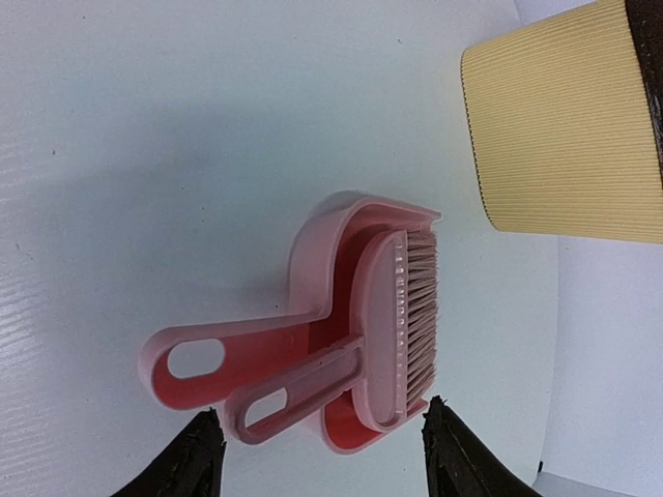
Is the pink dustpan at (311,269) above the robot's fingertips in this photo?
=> Yes.
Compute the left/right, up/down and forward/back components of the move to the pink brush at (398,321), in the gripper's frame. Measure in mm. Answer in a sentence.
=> The gripper should go 42 millimeters right, 32 millimeters down and 92 millimeters forward.
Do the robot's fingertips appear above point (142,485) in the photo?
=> Yes.
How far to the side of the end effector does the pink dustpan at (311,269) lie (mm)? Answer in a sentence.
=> It's 4 millimeters left.
